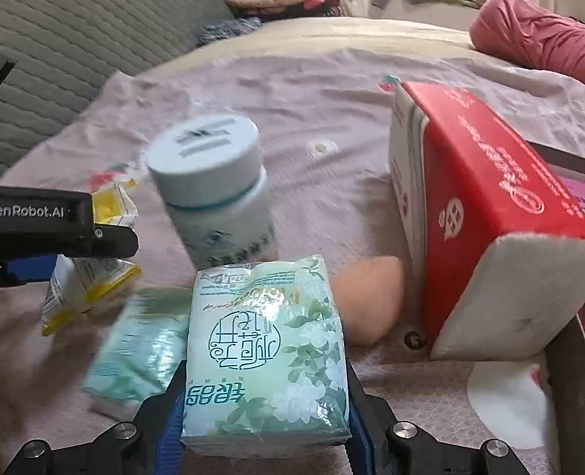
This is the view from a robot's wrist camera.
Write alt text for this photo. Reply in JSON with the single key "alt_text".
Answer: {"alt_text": "A black gripper at a shiny, pale green packet, with a cylindrical container, a red and white box and other items on a light cloth."}
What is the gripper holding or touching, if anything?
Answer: A pale green patterned packet
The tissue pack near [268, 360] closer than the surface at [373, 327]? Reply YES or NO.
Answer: YES
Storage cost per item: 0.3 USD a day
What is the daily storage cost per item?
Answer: Storing each item costs 0.3 USD a day.
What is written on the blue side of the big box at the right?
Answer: That box is red and white, not blue.
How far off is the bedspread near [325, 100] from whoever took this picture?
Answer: 15.9 inches
